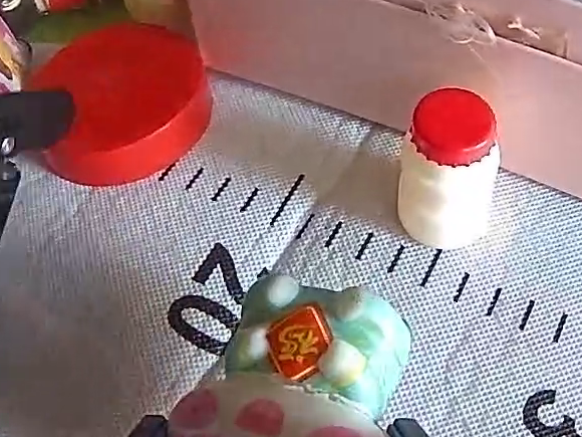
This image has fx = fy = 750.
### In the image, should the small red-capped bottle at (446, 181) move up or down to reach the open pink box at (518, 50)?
up

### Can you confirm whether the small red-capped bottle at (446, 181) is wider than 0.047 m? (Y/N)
N

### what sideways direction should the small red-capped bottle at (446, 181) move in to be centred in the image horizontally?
left

